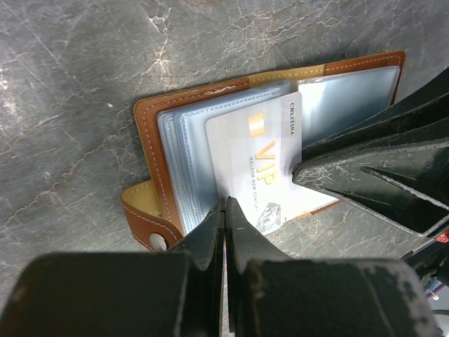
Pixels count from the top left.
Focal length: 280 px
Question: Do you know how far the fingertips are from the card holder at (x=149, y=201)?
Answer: around 1.6 inches

